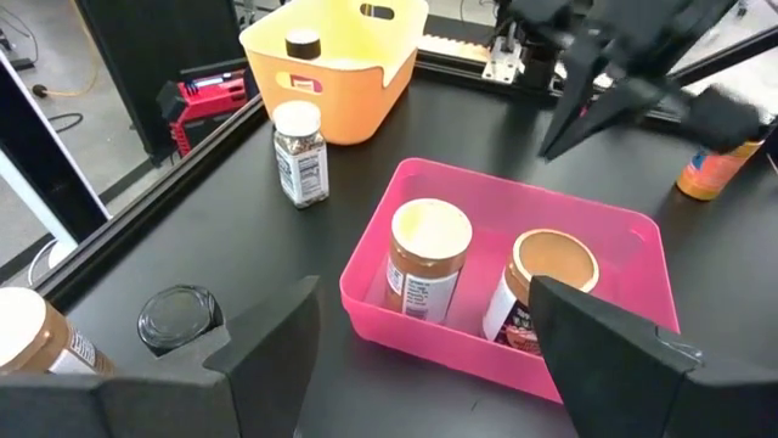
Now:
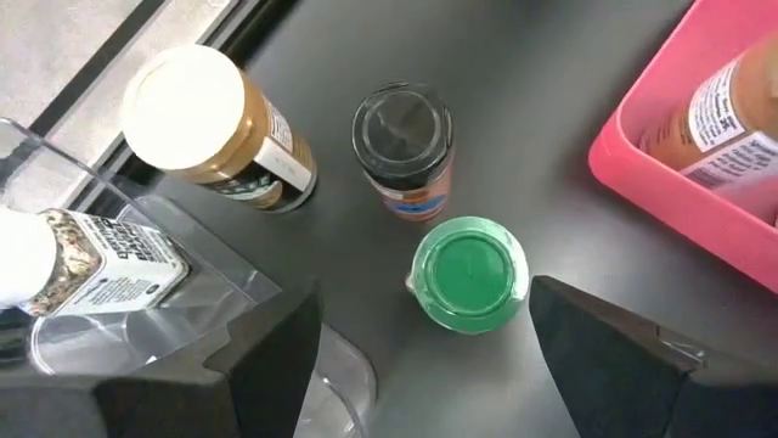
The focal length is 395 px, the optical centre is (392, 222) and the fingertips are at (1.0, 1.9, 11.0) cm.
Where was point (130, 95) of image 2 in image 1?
out of view
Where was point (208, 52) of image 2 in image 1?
[18, 290]
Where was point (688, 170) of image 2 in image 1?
[404, 310]
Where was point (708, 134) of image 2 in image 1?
[395, 283]
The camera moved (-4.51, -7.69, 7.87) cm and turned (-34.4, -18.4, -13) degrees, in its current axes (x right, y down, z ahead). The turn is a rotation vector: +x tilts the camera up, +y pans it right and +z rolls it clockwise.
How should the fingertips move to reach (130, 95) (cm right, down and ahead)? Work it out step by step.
Match in image 1: out of view, so can't triangulate
Depth ≈ 17.6 cm
Right of the camera = (x - centre x) * depth / focal length = (130 - 392) * 17.6 / 395 = -11.7 cm
Down from the camera = (y - centre y) * depth / focal length = (95 - 222) * 17.6 / 395 = -5.7 cm
From the fingertips = (right, down, depth) - fingertips = (-11.7, -5.7, 17.6) - (1.0, 1.9, 11.0) = (-12.7, -7.6, 6.6) cm
Between the fingers? no
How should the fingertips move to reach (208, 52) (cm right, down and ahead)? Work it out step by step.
Match in image 1: (18, 290)
Lens distortion: small
Without the rotation = (18, 290) rotated by (34.4, 18.4, 13) degrees = (198, -16)
Disparity in y = -16 - 52 = -68 px
Pixels from centre = -16 - 222 = -238 px
Depth = (focal length * move down - pixels from centre * move ahead) / disparity = (395 * (-7.69) - (-238) * 7.87) / (-68) = (-3037.55 - (-1873.06)) / (-68) = -1164.49 / (-68) = 17.1 cm
Right of the camera = (x - centre x) * depth / focal length = (208 - 392) * 17.1 / 395 = -8.0 cm
Down from the camera = (y - centre y) * depth / focal length = (52 - 222) * 17.1 / 395 = -7.4 cm
From the fingertips = (right, down, depth) - fingertips = (-8.0, -7.4, 17.1) - (1.0, 1.9, 11.0) = (-9.0, -9.3, 6.1) cm
Between the fingers? no
